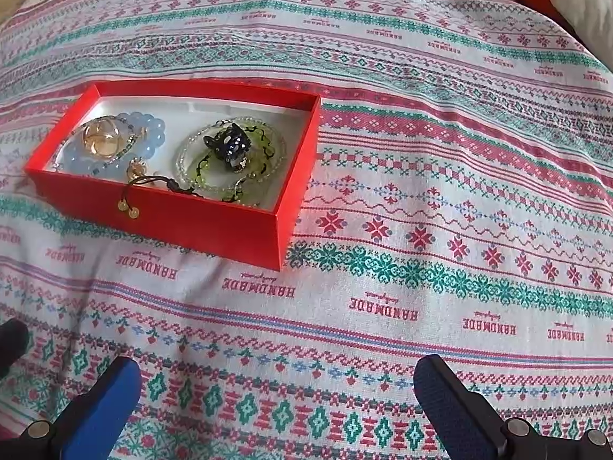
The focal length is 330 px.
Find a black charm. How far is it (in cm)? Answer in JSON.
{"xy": [230, 145], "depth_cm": 16.8}
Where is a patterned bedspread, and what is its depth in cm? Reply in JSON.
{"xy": [497, 213], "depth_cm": 20.0}
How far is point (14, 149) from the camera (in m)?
0.23
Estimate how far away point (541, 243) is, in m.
0.19
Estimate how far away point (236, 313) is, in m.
0.18
